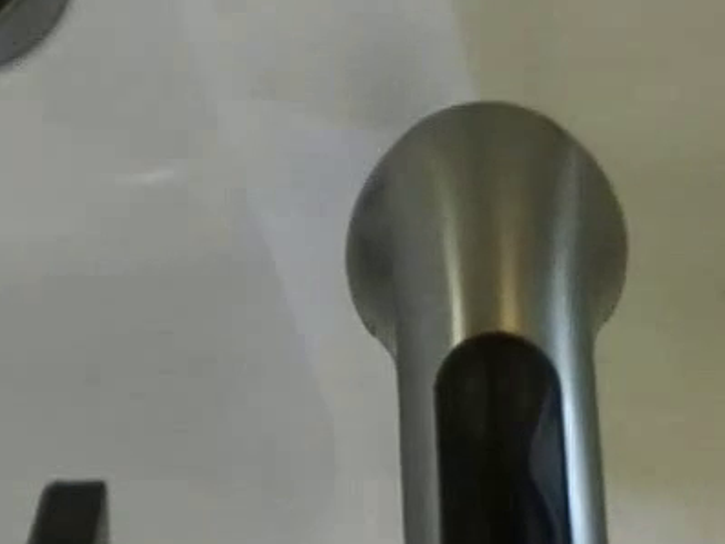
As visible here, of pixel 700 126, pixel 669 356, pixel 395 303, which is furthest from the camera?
pixel 700 126

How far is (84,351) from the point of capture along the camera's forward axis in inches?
19.40

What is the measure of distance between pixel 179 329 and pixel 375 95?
0.222m

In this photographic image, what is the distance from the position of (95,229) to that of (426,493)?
325 mm

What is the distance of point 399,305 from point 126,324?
0.916 feet

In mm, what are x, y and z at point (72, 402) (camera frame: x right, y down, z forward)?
(-106, 47, 476)

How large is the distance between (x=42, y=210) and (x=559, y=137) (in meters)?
0.308

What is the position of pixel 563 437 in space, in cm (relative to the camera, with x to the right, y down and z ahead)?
(3.1, 2.6, 21.1)

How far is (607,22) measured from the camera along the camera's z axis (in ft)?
1.515

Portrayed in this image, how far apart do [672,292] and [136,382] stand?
0.614ft

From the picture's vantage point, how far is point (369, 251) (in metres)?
0.250

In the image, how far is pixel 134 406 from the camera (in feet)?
1.537

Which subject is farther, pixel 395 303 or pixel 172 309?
pixel 172 309

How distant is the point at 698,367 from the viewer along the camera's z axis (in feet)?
1.417

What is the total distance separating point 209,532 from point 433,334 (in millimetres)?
218

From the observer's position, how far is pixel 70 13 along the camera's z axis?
1.513 ft

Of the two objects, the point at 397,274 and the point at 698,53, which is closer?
the point at 397,274

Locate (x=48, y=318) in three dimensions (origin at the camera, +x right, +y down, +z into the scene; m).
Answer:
(-0.121, 0.018, 0.508)

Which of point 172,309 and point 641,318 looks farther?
point 172,309

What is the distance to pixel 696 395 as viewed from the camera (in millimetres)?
426

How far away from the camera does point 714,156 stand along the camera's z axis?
0.482 meters

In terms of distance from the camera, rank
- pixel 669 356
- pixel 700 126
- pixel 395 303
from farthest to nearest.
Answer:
pixel 700 126
pixel 669 356
pixel 395 303

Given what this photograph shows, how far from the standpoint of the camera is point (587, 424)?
215mm
